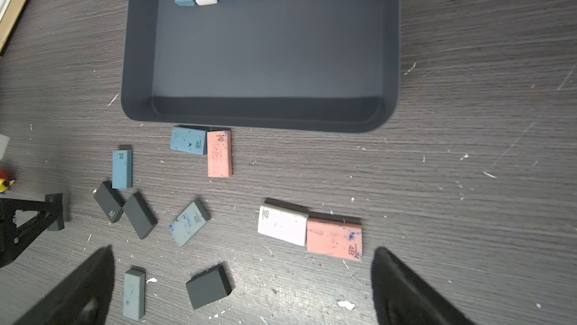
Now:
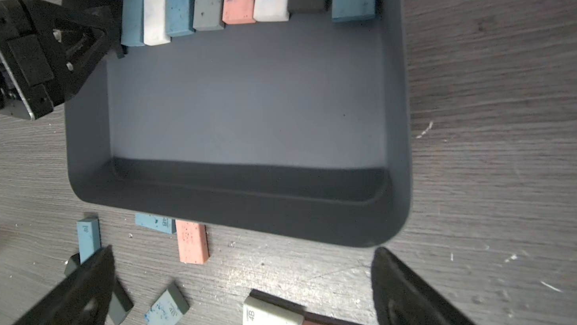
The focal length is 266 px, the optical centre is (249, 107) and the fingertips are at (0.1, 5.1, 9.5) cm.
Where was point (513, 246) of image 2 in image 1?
[466, 148]
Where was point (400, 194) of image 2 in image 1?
[388, 107]
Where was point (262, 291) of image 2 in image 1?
[275, 198]
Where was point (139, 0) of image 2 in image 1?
out of view
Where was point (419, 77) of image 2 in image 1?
[408, 32]
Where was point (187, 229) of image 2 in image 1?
[217, 149]
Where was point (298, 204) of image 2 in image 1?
[312, 124]
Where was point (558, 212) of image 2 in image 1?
[496, 122]
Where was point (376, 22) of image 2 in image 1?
out of view
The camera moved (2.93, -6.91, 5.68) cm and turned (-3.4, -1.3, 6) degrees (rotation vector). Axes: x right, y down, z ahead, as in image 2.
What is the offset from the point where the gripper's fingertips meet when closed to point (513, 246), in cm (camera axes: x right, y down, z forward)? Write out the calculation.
Match in image 1: (466, 148)
Lens distortion: small
Without the rotation = (466, 148) rotated by (3.4, 1.3, -6) degrees = (477, 109)
Parallax in y = 109 - 246 = -137 px
Pixels from centre = 109 - 107 = 2 px
Depth = (focal length · move down - pixels from centre · move ahead) / parallax = (266 · (-6.91) - 2 · 5.68) / (-137) = (-1838.06 - 11.36) / (-137) = -1849.42 / (-137) = 13.5 cm
Right of the camera ≈ 13.5 cm
Down from the camera ≈ 6.6 cm
From the fingertips = (right, down, depth) - fingertips = (13.5, 6.6, 13.5) - (0.1, 5.1, 9.5) = (13.4, 1.5, 4.0) cm
Between the fingers? no
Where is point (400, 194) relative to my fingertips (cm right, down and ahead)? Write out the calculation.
Match in image 1: (388, 107)
Lens distortion: small
Without the rotation = (388, 107) rotated by (3.4, 1.3, -6) degrees = (395, 76)
Parallax in y = 76 - 194 = -118 px
Pixels from centre = 76 - 107 = -31 px
Depth = (focal length · move down - pixels from centre · move ahead) / parallax = (266 · (-6.91) - (-31) · 5.68) / (-118) = (-1838.06 - (-176.08)) / (-118) = -1661.98 / (-118) = 14.1 cm
Right of the camera ≈ 8.0 cm
Down from the camera ≈ 4.3 cm
From the fingertips = (right, down, depth) - fingertips = (8.0, 4.3, 14.1) - (0.1, 5.1, 9.5) = (7.9, -0.8, 4.6) cm
Between the fingers? no
